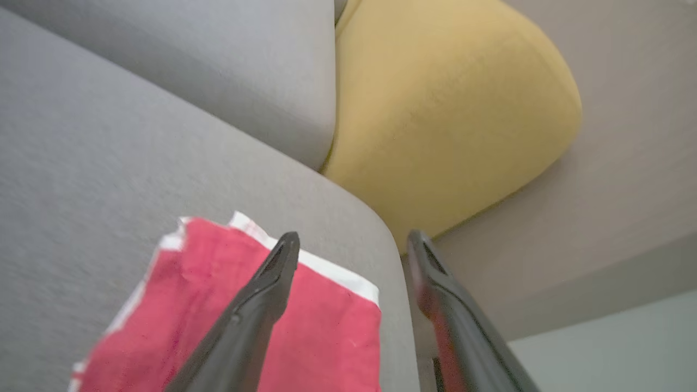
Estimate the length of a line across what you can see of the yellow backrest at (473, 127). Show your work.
Actual span ~ 42.8 cm
Edges: (335, 127), (578, 127)
Apparent span = 578 - 335 = 243 px
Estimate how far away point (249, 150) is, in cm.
31.4
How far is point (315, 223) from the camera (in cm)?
31.9
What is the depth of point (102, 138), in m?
0.21
